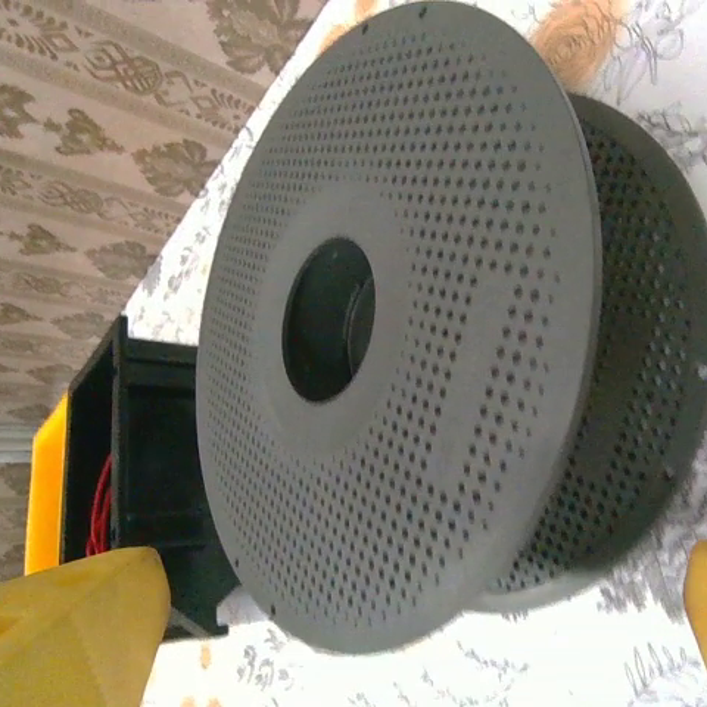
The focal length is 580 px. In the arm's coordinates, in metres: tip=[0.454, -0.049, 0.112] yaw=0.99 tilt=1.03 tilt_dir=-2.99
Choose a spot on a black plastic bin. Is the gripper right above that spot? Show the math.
Black plastic bin: at (131, 396)
Going straight down, the gripper lands at: (545, 557)
Gap right in the image ≈ -0.269 m
Gap up in the image ≈ 0.072 m
Image right, in the arm's axes = (cos(yaw), sin(yaw)) = (cos(0.99), sin(0.99)) = (0.549, 0.836)
Image up, in the arm's axes = (-sin(yaw), cos(yaw)) = (-0.836, 0.549)
Move = gap right × image right + gap up × image up = -0.269 × (0.549, 0.836) + 0.072 × (-0.836, 0.549) = (-0.208, -0.185) m
New position = tip + move = (0.454, -0.049) + (-0.208, -0.185) = (0.246, -0.234) m
Length of the move = √((-0.208)² + (-0.185)²) = 0.278 m
Lined up (within 0.02 m)? 0.278 ≥ 0.02, so no
